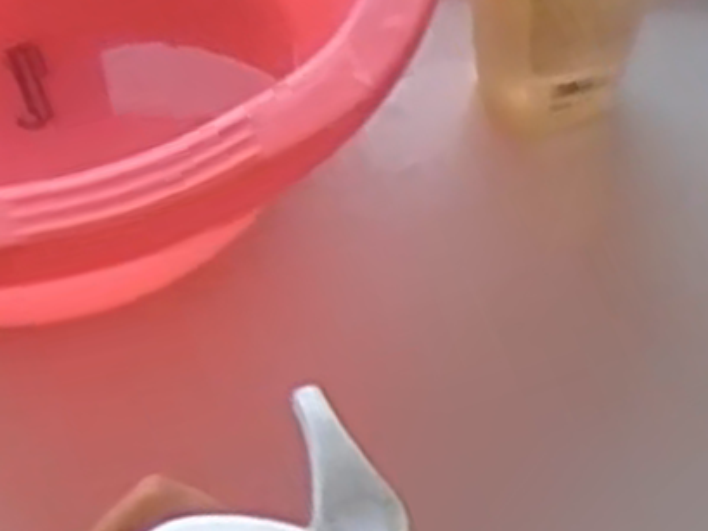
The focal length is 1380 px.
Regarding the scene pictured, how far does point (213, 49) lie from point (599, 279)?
0.229m

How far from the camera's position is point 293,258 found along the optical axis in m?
0.685

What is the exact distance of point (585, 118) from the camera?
67.2cm

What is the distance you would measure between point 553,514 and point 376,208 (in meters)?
0.165

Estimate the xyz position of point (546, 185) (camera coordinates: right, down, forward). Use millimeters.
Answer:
(93, -39, 683)

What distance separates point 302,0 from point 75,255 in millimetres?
290

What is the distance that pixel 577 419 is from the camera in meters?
0.666

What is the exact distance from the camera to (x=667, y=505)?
2.128ft

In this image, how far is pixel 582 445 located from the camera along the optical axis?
0.663 meters

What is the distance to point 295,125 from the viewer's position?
452mm

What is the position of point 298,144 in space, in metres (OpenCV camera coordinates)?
(-0.018, -0.040, 0.453)

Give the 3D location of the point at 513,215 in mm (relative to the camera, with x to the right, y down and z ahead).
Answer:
(77, -25, 684)

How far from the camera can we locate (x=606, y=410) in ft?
2.176

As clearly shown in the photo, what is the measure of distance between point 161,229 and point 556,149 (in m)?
0.289

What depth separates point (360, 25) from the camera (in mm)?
491

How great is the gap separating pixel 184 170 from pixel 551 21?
0.738 feet

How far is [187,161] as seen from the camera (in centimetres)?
44.5

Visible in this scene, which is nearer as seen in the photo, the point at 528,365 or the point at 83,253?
the point at 83,253

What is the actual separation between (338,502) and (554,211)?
1.326 feet
